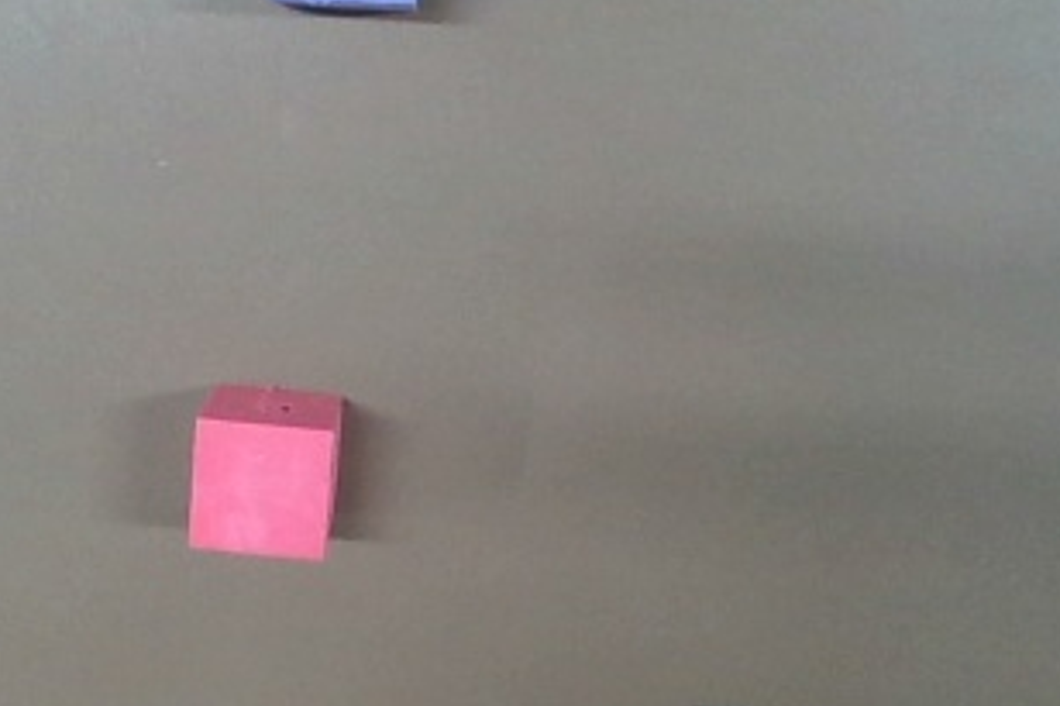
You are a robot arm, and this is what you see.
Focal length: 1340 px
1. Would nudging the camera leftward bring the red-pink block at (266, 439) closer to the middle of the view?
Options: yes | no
yes
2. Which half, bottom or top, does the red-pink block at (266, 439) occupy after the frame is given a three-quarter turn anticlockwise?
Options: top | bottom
top
